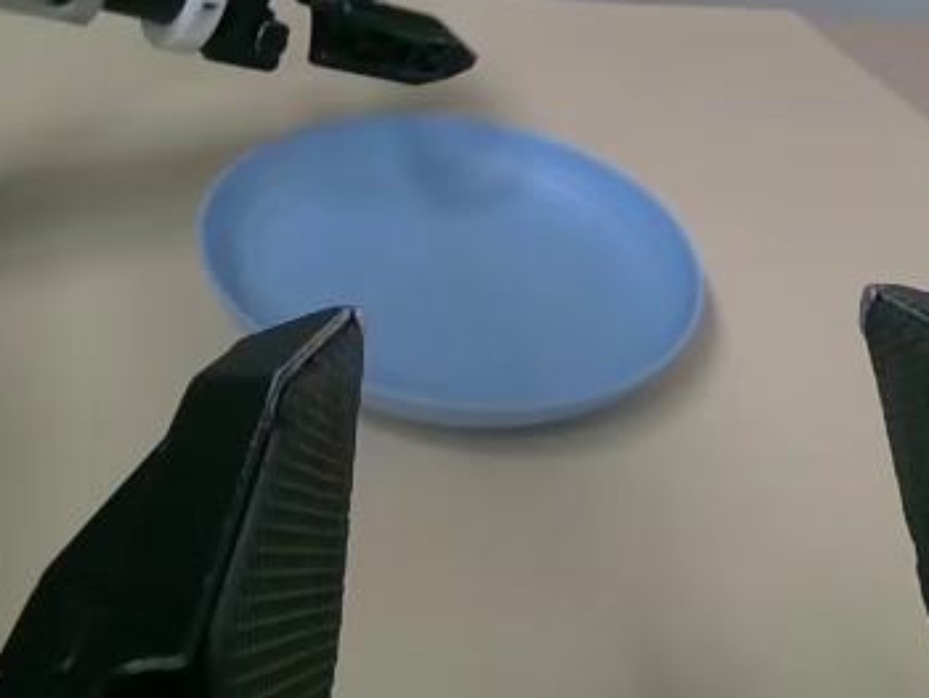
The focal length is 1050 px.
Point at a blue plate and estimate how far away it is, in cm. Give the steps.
Pixel: (524, 285)
Endpoints: (208, 270), (699, 270)
Apparent span = 699 − 208 = 491 px
True span ≈ 18.6 cm
Distance from the camera = focal length × true span ÷ apparent span = 1050 × 18.6 ÷ 491 = 39.8 cm
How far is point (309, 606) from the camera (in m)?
0.077
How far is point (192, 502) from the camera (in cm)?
6.6
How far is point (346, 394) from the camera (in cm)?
9.5
